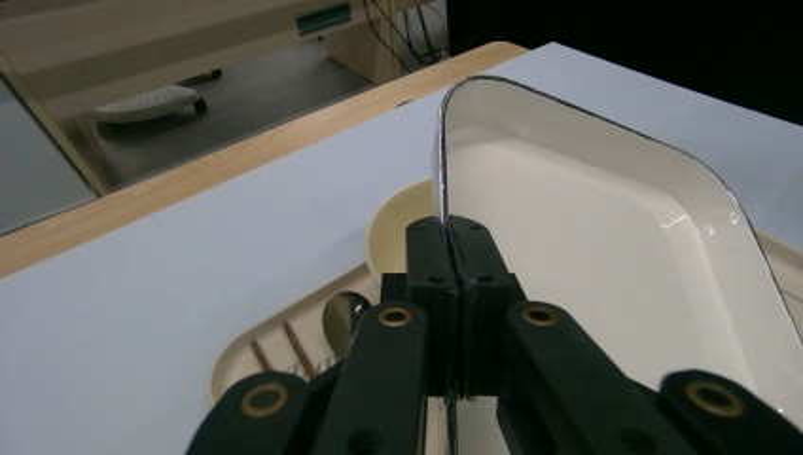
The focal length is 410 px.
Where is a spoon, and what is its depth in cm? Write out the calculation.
Pixel: (343, 317)
Opposite edges: (329, 343), (352, 292)
Size in the image = sqrt((352 - 329)**2 + (343 - 292)**2) = 56 px
Actual size ~ 3.6 cm
Depth = focal length * actual size / size in the image = 410 * 3.6 / 56 = 26.4 cm
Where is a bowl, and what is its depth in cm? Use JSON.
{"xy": [392, 226], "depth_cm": 27.7}
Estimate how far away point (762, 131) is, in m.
0.42
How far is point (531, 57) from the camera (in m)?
0.57
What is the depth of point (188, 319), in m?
0.30
